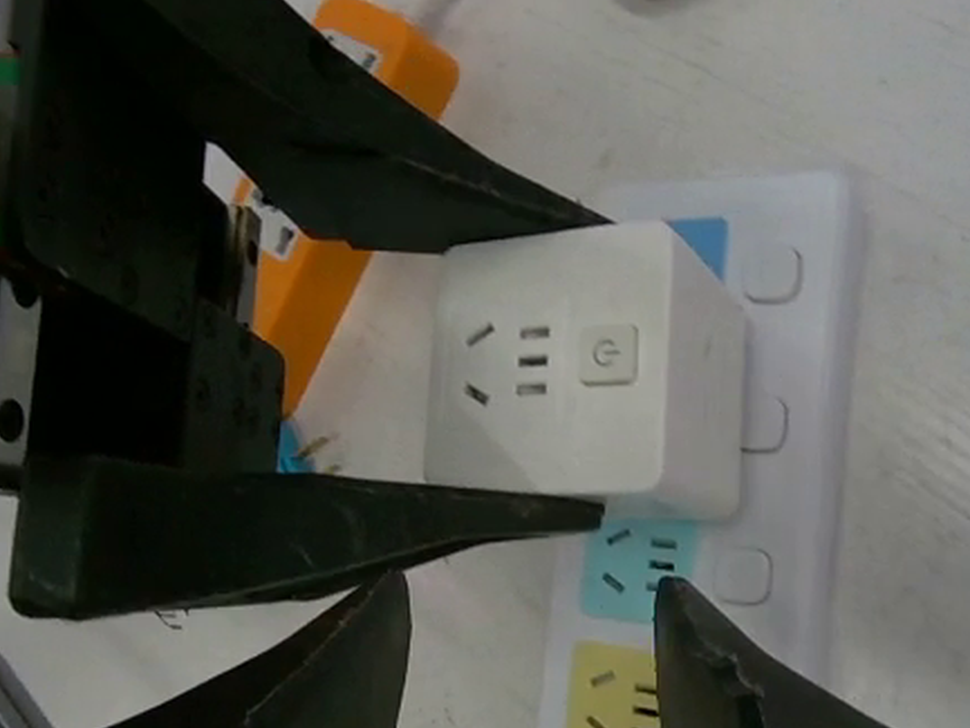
The width across the white cube adapter @ [590, 348] works out to 0.078 m.
The orange two-socket block lies at roughly 0.331 m from the camera.
